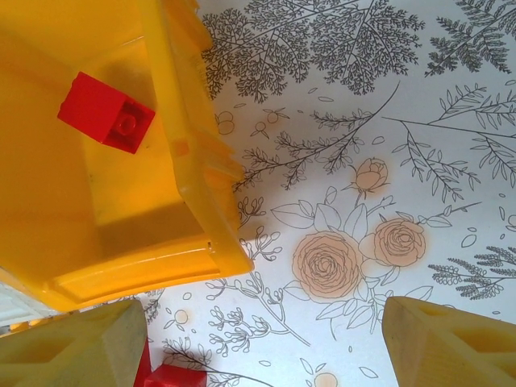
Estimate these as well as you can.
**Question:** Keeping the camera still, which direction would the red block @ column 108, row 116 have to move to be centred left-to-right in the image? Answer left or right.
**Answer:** Right

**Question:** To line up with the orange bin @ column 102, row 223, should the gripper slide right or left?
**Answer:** Left

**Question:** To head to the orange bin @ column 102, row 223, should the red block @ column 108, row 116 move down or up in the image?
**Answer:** Down

